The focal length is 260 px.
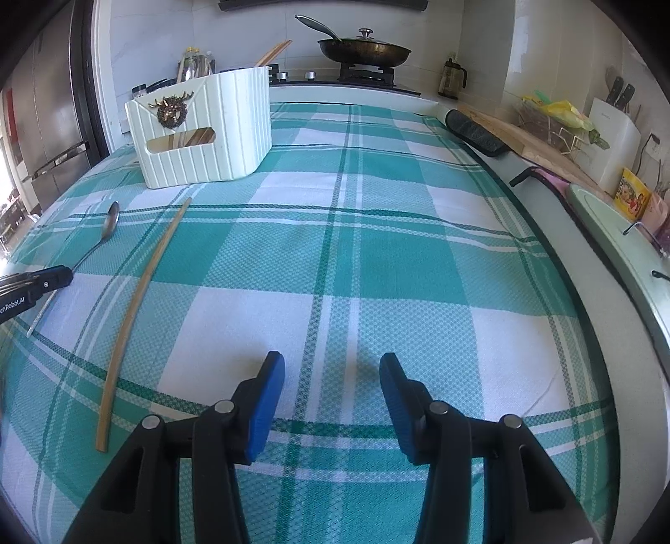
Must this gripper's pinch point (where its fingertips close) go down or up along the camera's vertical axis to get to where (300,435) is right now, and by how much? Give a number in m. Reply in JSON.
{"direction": "down", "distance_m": 0.030}

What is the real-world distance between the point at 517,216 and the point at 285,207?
252 millimetres

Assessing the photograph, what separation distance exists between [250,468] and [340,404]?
0.053 meters

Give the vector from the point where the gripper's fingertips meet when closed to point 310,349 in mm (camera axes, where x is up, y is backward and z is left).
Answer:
(5, -3, 12)

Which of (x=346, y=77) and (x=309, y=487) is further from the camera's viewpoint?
(x=346, y=77)

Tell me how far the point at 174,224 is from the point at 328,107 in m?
0.513

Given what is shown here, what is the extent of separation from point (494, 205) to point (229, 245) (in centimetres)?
28.0

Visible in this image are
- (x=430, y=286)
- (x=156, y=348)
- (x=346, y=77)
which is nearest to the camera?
(x=156, y=348)

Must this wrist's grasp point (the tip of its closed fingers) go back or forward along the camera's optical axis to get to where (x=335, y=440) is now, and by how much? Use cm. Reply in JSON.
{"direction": "back", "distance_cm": 2.6}

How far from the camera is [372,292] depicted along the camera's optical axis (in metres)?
0.158

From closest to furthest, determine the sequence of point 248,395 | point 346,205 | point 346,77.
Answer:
point 248,395 → point 346,205 → point 346,77

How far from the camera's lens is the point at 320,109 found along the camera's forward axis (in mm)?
496

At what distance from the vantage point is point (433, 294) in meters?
0.159

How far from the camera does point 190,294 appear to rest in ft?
0.494

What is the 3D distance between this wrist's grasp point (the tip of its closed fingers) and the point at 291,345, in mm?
24

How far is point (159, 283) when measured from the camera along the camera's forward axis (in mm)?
156

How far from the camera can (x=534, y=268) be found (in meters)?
0.178

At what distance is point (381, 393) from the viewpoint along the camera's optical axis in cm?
11.8

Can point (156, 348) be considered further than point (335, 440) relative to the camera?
Yes

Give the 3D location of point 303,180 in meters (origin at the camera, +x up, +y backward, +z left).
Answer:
(0.114, -0.251, 0.028)

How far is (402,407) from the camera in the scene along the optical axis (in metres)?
0.080

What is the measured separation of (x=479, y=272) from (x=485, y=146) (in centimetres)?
26.0

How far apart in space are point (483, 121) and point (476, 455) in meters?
0.480

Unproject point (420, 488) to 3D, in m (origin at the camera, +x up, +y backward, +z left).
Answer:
(-0.090, -0.086, -0.041)

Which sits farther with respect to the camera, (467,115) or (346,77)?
(346,77)

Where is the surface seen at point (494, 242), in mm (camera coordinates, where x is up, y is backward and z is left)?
(43, -198, -149)

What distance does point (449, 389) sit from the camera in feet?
0.389
